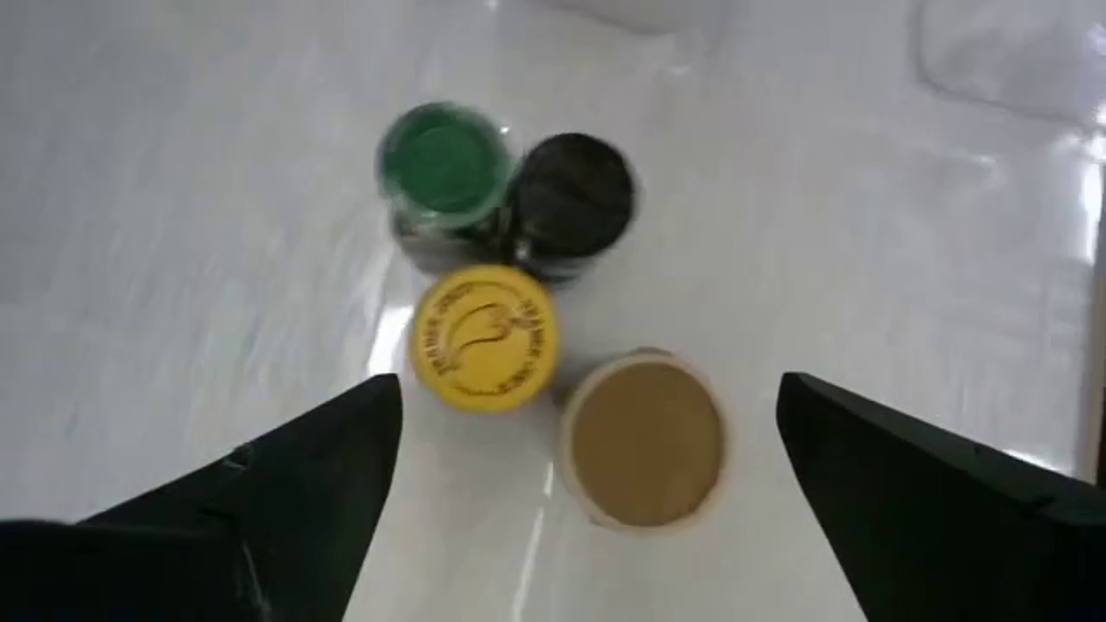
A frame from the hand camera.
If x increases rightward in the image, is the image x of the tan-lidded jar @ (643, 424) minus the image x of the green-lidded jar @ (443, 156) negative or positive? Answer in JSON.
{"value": "positive"}
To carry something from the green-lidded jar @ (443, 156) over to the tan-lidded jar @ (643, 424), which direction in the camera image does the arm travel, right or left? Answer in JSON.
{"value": "right"}
